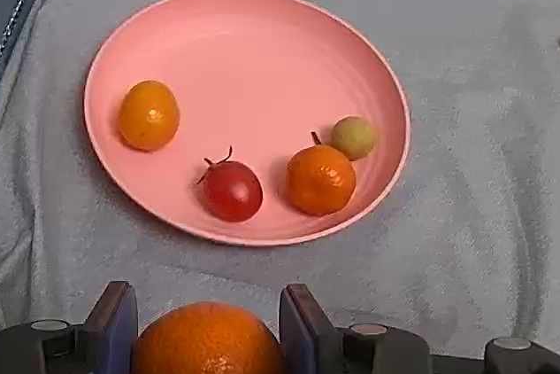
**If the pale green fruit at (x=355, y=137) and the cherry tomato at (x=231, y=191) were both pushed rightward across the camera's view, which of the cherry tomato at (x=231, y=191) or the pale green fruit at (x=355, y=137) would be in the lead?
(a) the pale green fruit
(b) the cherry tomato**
a

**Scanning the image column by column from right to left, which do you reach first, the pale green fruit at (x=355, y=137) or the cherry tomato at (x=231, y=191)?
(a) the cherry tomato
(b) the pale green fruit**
b

